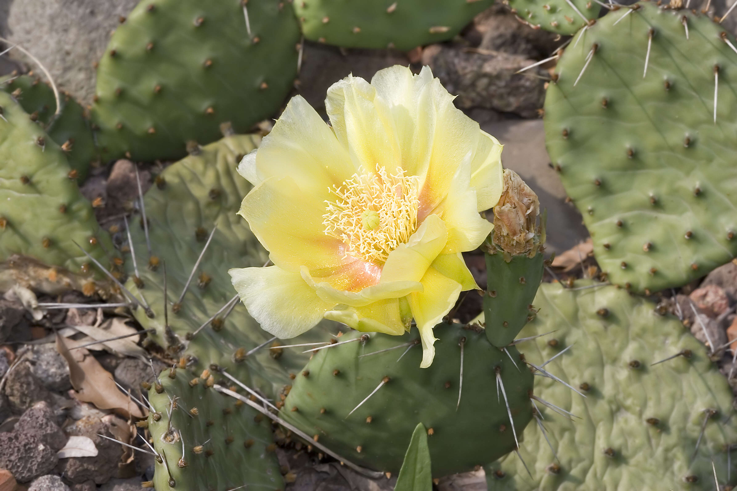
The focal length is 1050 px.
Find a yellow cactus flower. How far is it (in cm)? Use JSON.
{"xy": [367, 209], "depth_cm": 28.1}
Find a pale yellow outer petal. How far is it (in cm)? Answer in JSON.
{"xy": [301, 152], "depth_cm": 27.6}
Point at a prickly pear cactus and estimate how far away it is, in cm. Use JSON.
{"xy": [210, 283], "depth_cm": 34.7}
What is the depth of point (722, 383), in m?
0.332
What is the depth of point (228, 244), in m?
0.356
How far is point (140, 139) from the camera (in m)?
0.381
